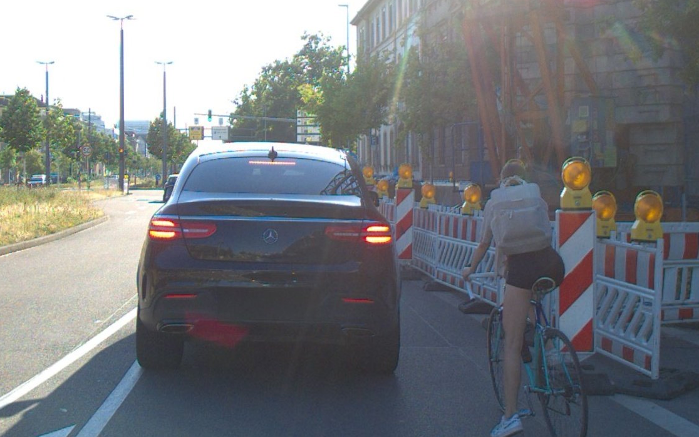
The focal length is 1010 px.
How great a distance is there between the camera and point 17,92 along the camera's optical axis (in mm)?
49120

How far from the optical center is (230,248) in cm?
698

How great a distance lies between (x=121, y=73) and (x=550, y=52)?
193 ft

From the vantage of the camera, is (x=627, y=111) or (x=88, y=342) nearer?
(x=88, y=342)

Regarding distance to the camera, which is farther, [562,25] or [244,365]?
[562,25]

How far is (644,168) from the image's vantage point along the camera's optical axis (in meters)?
16.8

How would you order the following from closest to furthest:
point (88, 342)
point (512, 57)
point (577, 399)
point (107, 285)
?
1. point (577, 399)
2. point (88, 342)
3. point (107, 285)
4. point (512, 57)

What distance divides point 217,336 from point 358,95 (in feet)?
117

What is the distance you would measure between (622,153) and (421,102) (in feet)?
48.9

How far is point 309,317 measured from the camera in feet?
22.8

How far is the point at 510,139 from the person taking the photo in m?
16.2

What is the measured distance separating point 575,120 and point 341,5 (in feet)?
134

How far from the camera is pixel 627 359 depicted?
812cm

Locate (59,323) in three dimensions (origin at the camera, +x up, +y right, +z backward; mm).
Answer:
(-995, -2860, -9884)

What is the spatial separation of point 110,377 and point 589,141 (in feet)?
31.5

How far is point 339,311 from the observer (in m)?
6.98

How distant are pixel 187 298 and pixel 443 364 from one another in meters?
2.46

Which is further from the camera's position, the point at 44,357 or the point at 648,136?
the point at 648,136

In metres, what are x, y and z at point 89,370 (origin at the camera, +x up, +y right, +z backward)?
(-1.13, -2.02, -7.83)

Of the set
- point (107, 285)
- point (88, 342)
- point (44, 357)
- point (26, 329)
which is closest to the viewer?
point (44, 357)

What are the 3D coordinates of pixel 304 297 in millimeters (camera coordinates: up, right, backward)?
(-512, -314, -6957)

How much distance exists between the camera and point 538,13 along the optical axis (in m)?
14.7

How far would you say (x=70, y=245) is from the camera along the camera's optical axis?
67.2 feet
